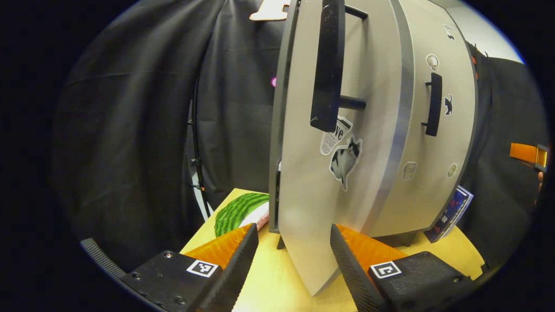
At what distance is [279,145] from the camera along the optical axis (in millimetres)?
304

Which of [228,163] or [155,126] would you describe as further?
[228,163]

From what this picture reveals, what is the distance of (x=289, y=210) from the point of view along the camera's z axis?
282 mm

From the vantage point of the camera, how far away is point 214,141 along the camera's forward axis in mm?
651

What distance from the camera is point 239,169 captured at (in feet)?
2.384

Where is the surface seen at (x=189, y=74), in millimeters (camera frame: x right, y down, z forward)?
(-327, -327, 480)

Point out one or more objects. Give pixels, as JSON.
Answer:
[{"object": "yellow tabletop", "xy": [276, 289]}]

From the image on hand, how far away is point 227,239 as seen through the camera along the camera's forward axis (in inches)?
4.24

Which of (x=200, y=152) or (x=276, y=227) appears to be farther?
(x=200, y=152)

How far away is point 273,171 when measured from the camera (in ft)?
1.048

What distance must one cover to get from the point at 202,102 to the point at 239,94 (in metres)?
0.150

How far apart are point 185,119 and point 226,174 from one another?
32.5cm

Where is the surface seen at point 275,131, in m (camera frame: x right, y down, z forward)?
(-0.005, -0.049, 0.294)

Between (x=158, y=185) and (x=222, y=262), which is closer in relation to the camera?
(x=222, y=262)

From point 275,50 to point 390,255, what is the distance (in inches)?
27.69

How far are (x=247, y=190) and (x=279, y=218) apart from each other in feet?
1.423

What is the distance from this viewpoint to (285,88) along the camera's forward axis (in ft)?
0.865

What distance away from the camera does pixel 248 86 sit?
59.3 centimetres
